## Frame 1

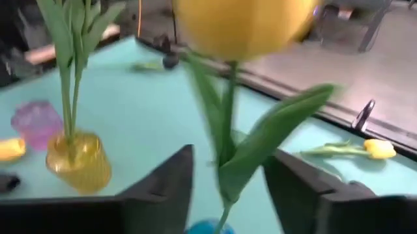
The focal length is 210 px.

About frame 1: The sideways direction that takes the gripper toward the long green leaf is right.
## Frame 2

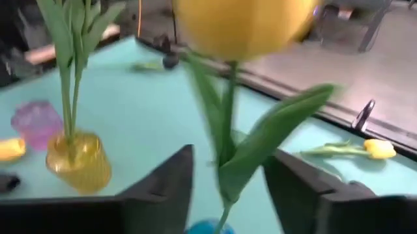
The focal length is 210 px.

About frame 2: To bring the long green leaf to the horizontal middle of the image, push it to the left.
